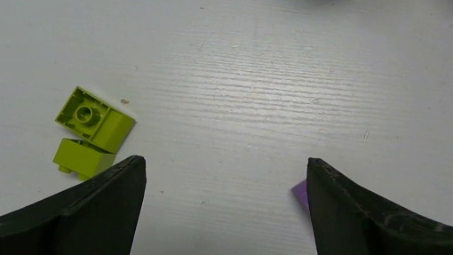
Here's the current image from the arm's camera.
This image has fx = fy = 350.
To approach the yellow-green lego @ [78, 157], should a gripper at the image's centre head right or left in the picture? left
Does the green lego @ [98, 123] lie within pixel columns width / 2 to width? no
